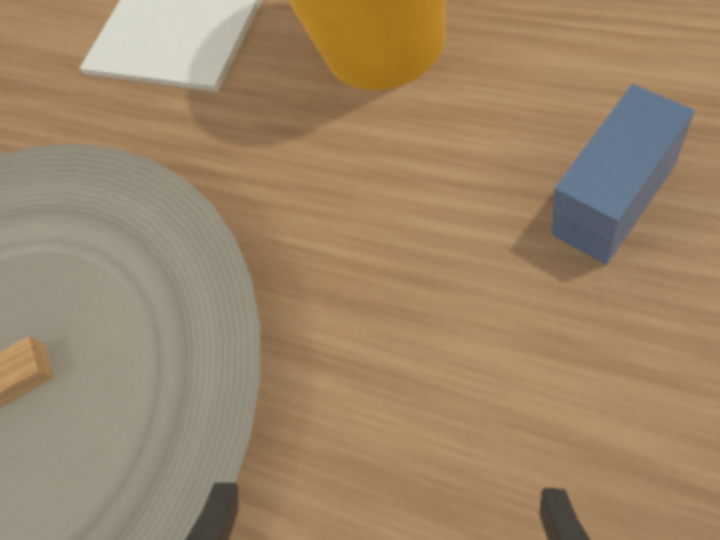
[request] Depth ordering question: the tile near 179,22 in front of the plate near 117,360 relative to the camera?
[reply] no
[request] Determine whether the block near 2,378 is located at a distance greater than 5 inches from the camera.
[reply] yes
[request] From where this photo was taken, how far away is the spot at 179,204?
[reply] approximately 11.6 inches
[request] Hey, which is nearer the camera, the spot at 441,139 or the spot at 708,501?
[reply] the spot at 708,501
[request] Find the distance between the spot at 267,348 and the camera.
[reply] approximately 10.8 inches
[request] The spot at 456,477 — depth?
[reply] approximately 9.3 inches
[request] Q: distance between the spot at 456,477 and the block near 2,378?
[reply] approximately 7.3 inches
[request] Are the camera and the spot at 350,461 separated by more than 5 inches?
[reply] yes
